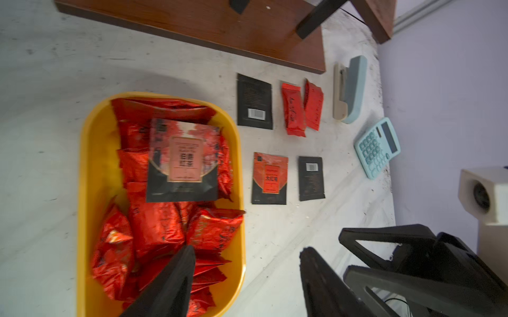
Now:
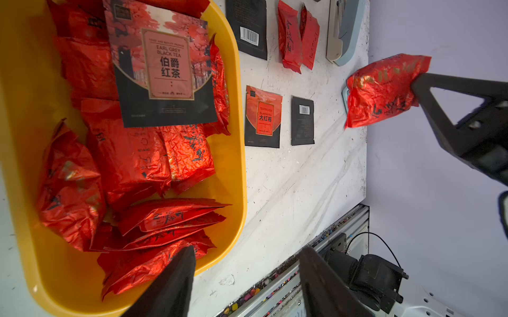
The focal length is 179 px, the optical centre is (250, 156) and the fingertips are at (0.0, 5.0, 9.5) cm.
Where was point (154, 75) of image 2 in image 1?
[174, 166]
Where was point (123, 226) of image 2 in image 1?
[143, 280]
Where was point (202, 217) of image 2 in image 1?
[205, 275]
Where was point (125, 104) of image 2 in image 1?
[150, 186]
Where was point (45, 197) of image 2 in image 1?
[96, 258]
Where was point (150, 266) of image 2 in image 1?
out of view
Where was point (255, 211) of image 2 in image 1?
[261, 267]
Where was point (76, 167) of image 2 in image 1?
[118, 233]
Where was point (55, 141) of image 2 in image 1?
[106, 217]
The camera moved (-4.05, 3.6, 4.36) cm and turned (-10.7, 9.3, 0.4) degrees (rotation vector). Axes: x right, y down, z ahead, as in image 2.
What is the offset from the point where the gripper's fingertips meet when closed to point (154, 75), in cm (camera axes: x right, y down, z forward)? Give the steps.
Match in image 1: (174, 166)
Lens distortion: small, but non-square pixels can throw off triangulation
Estimated depth ≈ 14.7 cm
Right of the camera ≈ -7.9 cm
Down from the camera ≈ -6.2 cm
From the fingertips = (right, down, depth) − fingertips = (-7.9, -6.2, 14.7) − (0.0, 5.0, 9.5) = (-7.9, -11.2, 5.2) cm
Is that point where the fingertips would close? no
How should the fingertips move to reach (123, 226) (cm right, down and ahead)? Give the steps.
Match in image 1: (143, 280)
Lens distortion: small, but non-square pixels can throw off triangulation
Estimated depth ≈ 14.5 cm
Right of the camera ≈ -10.3 cm
Down from the camera ≈ 5.3 cm
From the fingertips = (right, down, depth) − fingertips = (-10.3, 5.3, 14.5) − (0.0, 5.0, 9.5) = (-10.3, 0.3, 5.0) cm
Is that point where the fingertips would close? no
